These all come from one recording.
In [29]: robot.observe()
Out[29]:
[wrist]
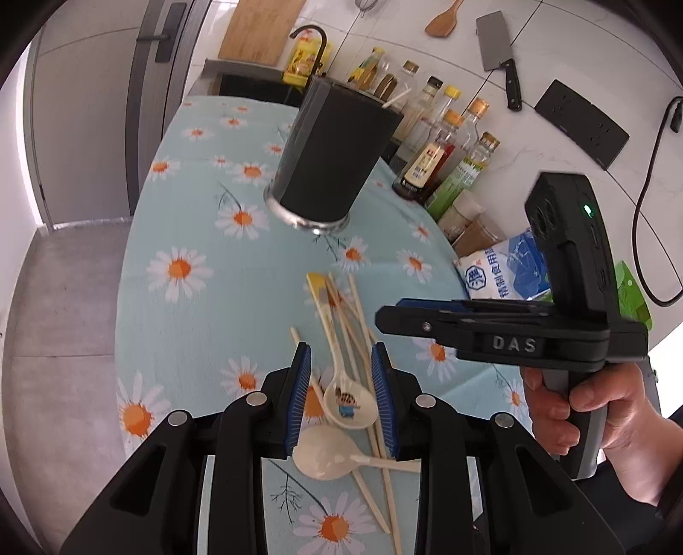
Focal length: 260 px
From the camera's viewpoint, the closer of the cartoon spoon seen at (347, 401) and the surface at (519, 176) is the cartoon spoon seen at (347, 401).
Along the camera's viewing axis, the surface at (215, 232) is 24.6 centimetres out.
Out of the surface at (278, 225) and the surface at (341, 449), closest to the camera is the surface at (341, 449).
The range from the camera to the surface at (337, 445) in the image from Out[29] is 16.3 centimetres.
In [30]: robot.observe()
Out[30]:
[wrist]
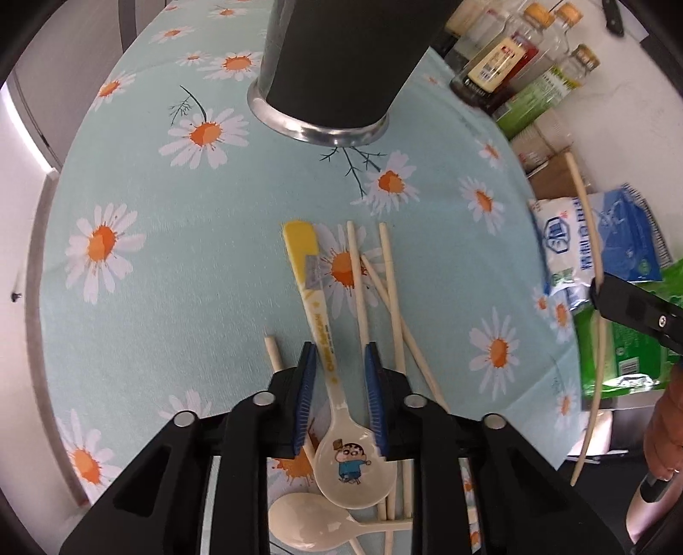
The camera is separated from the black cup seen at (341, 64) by 11.0 centimetres.
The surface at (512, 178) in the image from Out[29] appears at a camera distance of 37.8 centimetres.
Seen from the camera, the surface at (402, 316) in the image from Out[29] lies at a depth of 16.4 centimetres.
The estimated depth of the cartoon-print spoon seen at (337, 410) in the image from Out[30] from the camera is 12.1 centimetres.
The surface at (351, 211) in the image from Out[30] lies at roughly 15.8 centimetres from the camera.
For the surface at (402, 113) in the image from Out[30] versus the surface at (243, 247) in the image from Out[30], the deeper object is the surface at (402, 113) in the image from Out[30].
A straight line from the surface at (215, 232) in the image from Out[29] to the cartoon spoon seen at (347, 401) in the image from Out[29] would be 20.6 centimetres long.
